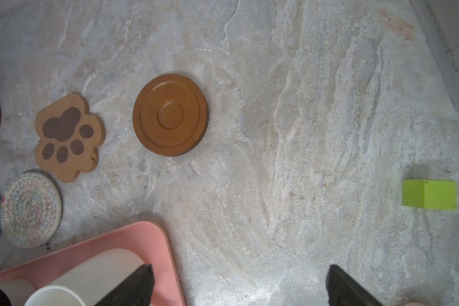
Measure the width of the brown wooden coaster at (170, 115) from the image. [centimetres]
11.0 cm

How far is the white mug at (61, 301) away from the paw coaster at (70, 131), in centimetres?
21.6 cm

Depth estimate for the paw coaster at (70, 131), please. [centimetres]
27.7 cm

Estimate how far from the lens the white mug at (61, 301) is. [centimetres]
20.5 cm

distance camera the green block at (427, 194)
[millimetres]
193 mm

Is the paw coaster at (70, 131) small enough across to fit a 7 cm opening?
nope

